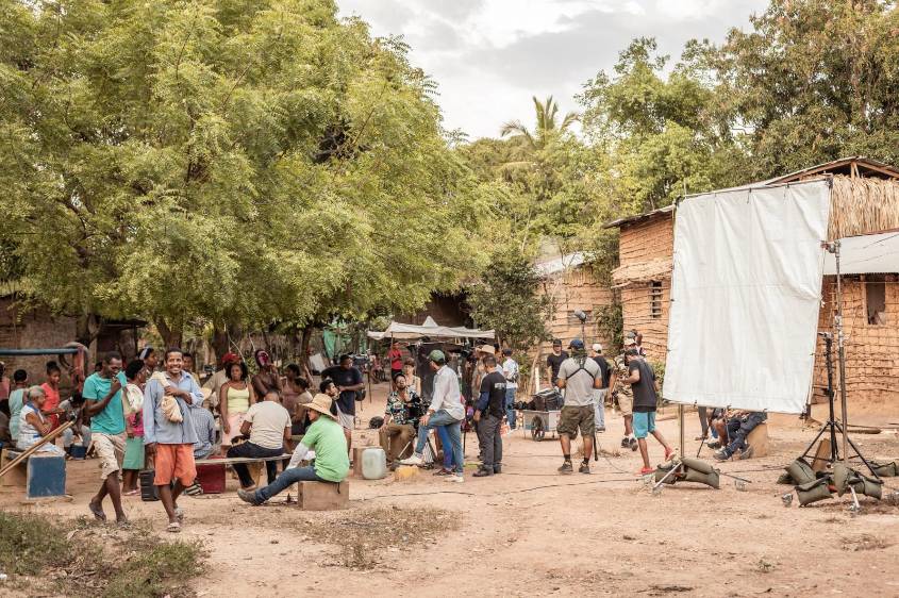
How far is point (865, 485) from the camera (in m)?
9.641
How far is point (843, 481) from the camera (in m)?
9.625
